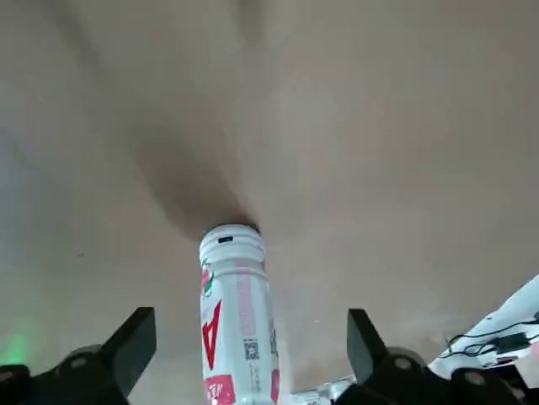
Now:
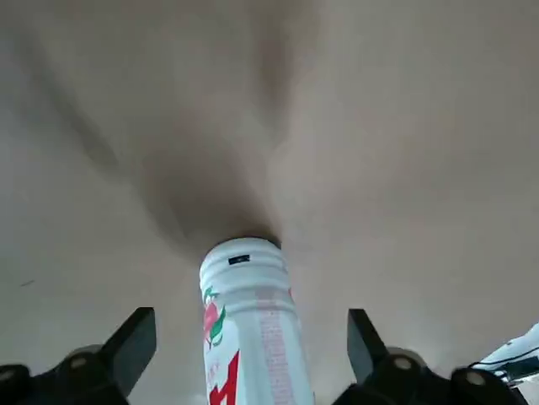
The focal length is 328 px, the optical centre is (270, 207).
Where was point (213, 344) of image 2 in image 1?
[206, 296]
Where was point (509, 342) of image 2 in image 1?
[489, 317]
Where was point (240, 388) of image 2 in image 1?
[220, 324]
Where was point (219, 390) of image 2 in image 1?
[208, 324]
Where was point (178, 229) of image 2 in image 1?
[182, 218]
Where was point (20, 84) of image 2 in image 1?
[79, 133]
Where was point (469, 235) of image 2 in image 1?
[415, 221]
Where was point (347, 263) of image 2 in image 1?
[315, 243]
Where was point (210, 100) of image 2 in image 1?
[195, 135]
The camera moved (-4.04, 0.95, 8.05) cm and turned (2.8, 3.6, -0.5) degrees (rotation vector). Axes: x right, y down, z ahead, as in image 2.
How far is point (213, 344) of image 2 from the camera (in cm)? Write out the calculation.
Match in image 1: (206, 296)
Lens distortion: small
Corrected for the turn = (206, 296) rotated by (-2.8, -3.6, 0.5) degrees = (182, 314)
Disparity in x = 182 - 213 = -31 px
Pixels from centre = 182 - 270 = -88 px
Depth = (focal length * move right - pixels from centre * move ahead) / disparity = (328 * (-4.04) - (-88) * 8.05) / (-31) = (-1325.12 - (-708.4)) / (-31) = -616.72 / (-31) = 19.9 cm
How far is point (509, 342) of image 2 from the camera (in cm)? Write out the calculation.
Match in image 1: (489, 317)
Lens distortion: small
Corrected for the turn = (489, 317) rotated by (-2.8, -3.6, 0.5) degrees = (463, 332)
Disparity in x = 463 - 509 = -46 px
Pixels from centre = 463 - 270 = 193 px
Depth = (focal length * move right - pixels from centre * move ahead) / disparity = (328 * (-4.04) - 193 * 8.05) / (-46) = (-1325.12 - 1553.65) / (-46) = -2878.77 / (-46) = 62.6 cm
